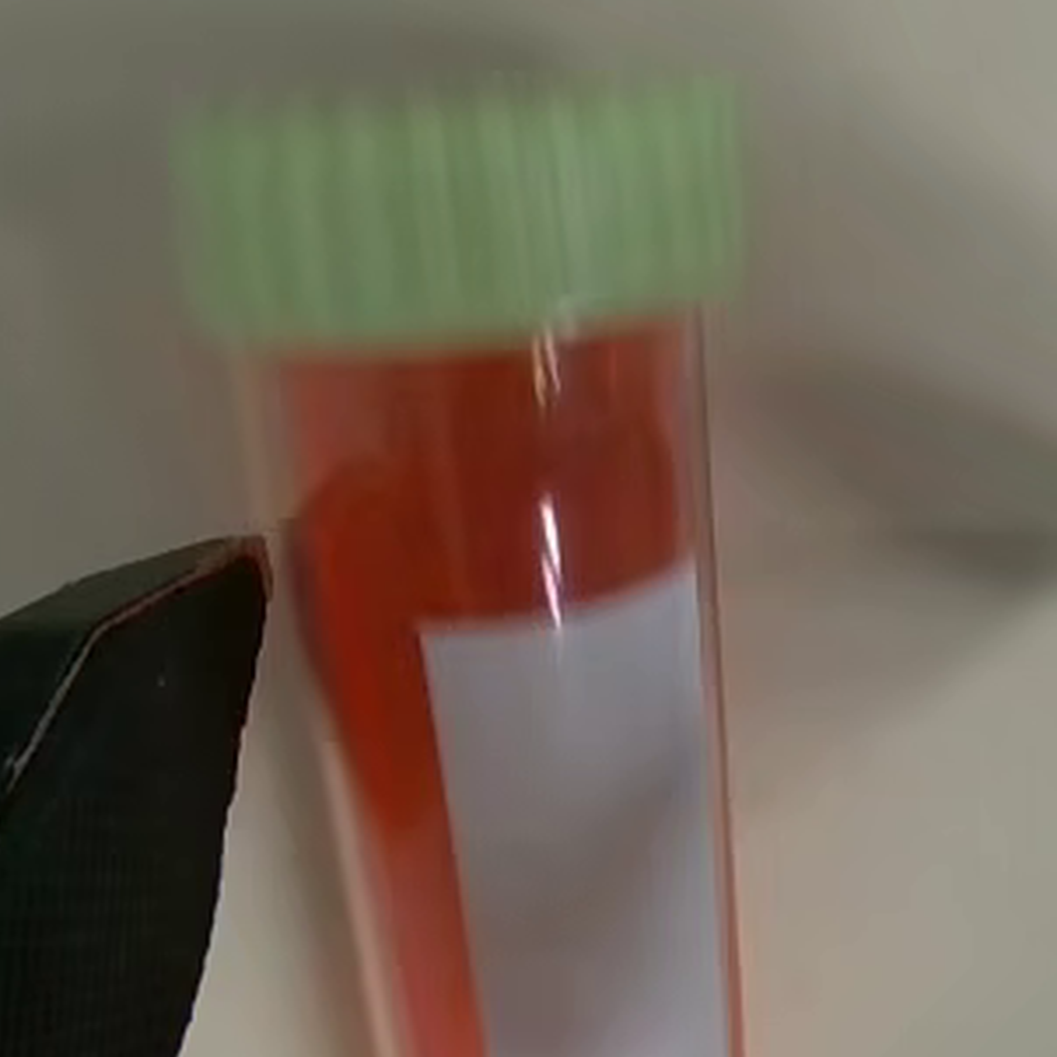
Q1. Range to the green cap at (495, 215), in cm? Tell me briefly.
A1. The green cap at (495, 215) is at a depth of 7.9 cm.

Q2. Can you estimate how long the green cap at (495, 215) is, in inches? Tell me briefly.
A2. The overall length of the green cap at (495, 215) works out to 1.5 in.

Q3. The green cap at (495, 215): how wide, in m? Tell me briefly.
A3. The true width of the green cap at (495, 215) is 0.013 m.

